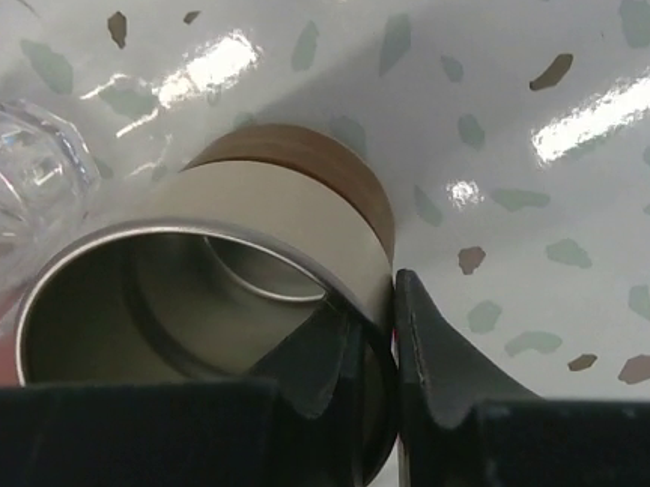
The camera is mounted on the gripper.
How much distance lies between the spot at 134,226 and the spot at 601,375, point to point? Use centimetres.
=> ~17.1 centimetres
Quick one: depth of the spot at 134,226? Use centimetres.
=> Its depth is about 11.2 centimetres.
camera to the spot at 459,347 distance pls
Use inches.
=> It's roughly 3.6 inches from the lens.
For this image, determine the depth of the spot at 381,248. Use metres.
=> Maybe 0.145 metres.
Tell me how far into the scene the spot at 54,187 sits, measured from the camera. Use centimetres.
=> 20.9 centimetres from the camera.
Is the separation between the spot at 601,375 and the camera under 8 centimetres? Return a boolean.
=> false
